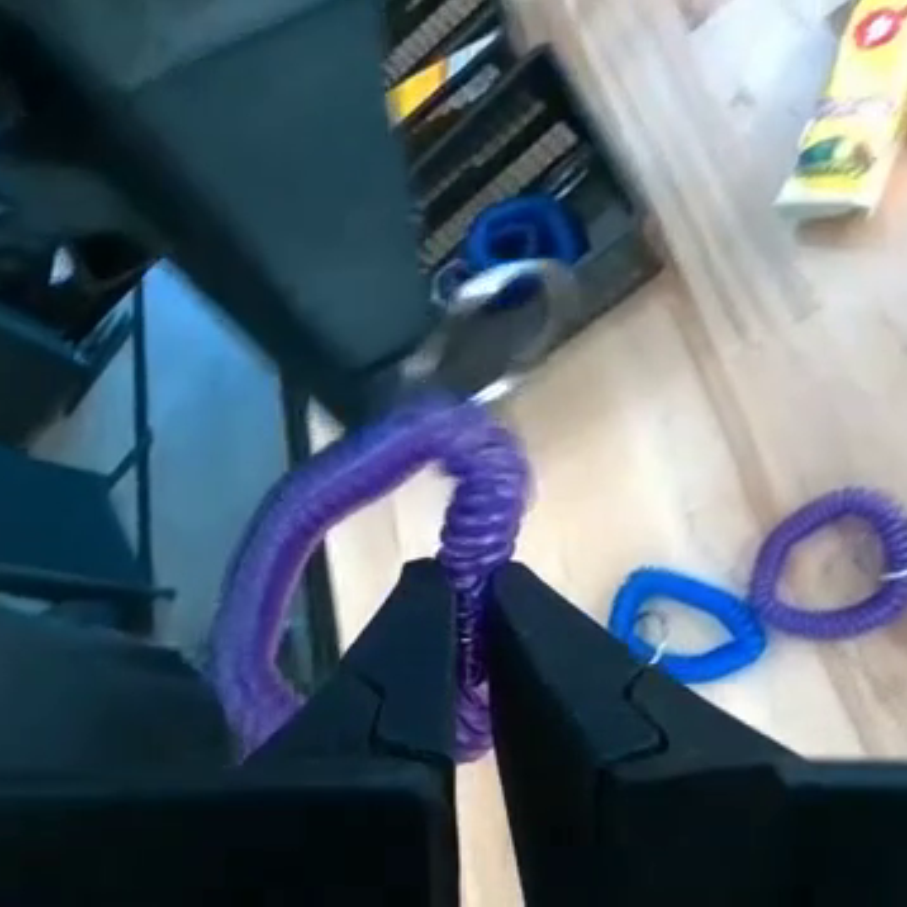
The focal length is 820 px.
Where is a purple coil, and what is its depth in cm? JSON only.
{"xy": [849, 502], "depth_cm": 26.9}
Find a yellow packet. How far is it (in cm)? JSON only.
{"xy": [895, 36], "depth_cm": 27.6}
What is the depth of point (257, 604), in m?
0.118
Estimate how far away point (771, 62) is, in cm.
33.4
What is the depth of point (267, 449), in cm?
197.3
